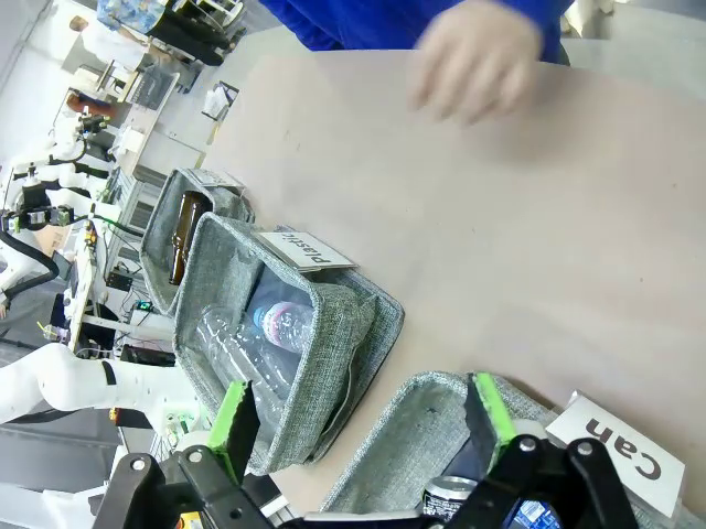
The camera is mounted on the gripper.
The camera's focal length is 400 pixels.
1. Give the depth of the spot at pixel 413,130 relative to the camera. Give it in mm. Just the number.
453
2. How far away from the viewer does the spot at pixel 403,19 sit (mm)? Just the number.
469
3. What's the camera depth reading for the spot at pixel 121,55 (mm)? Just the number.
3496
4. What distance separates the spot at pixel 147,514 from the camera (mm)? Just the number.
79
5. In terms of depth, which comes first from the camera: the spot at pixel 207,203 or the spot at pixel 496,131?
spot at pixel 496,131
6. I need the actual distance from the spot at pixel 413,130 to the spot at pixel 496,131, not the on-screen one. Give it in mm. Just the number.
113
